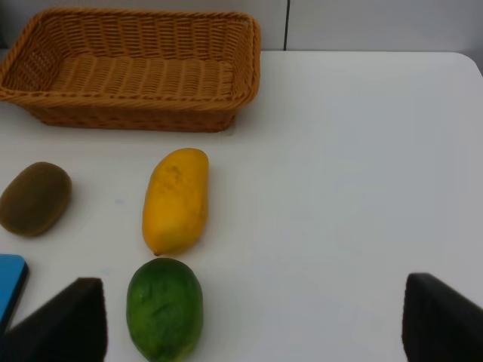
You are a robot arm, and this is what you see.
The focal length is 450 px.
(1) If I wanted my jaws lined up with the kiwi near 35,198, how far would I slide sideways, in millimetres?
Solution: 194 mm to the left.
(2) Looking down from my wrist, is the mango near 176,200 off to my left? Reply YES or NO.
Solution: YES.
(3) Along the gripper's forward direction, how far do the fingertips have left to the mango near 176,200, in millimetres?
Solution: ~270 mm.
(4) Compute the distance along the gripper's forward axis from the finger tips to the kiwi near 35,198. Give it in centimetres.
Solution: ~29.2 cm.
